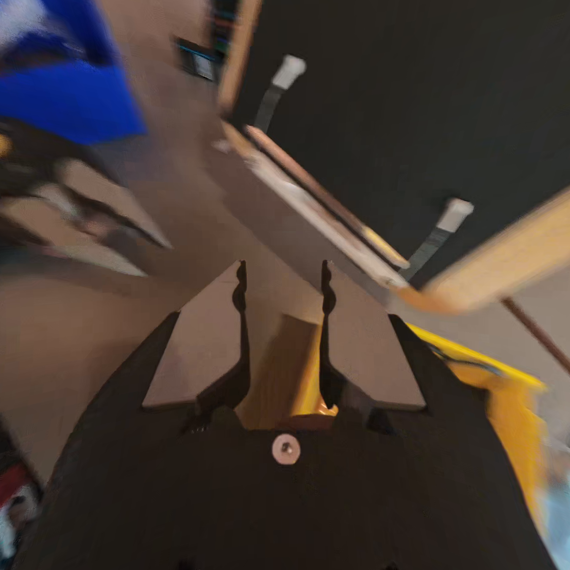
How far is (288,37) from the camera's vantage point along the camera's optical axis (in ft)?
0.675

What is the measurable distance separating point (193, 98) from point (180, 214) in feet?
0.672

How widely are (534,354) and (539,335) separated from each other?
1.25 inches

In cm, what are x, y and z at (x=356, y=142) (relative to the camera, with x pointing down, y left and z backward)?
(-13.0, -6.5, -21.8)

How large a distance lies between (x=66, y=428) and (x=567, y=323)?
2.265ft

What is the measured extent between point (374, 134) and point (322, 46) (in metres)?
0.082

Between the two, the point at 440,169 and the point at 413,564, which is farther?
the point at 440,169

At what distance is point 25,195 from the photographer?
0.191 metres

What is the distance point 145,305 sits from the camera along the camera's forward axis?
0.296 meters

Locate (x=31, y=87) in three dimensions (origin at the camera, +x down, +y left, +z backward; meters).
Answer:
(-0.204, 0.262, -0.247)

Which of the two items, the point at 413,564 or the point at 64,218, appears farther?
the point at 64,218

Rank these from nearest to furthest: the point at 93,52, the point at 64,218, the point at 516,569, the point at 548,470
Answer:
the point at 516,569, the point at 64,218, the point at 548,470, the point at 93,52

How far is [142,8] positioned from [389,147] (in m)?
0.523

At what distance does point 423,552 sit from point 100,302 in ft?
1.154

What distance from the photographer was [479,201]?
0.196 metres

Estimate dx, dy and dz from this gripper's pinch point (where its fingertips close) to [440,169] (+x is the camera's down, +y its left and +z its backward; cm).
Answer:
(-8.1, -12.9, -4.6)

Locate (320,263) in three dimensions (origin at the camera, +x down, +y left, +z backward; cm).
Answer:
(-3.1, -5.0, -34.3)

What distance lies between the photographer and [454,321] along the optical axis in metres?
0.349

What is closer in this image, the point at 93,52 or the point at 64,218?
the point at 64,218

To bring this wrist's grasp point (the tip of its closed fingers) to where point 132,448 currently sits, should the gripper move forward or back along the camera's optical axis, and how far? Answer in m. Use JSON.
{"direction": "back", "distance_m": 0.099}

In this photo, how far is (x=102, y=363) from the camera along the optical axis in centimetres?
27.4

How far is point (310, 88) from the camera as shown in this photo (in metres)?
0.216

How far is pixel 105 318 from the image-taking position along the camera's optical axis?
0.937ft

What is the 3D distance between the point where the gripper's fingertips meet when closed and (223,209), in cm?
22.8

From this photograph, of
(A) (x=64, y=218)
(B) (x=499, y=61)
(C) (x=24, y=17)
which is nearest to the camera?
(B) (x=499, y=61)

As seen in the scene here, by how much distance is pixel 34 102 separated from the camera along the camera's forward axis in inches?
10.23

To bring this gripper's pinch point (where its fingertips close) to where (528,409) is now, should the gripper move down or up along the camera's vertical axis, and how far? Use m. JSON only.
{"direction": "down", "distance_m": 0.132}
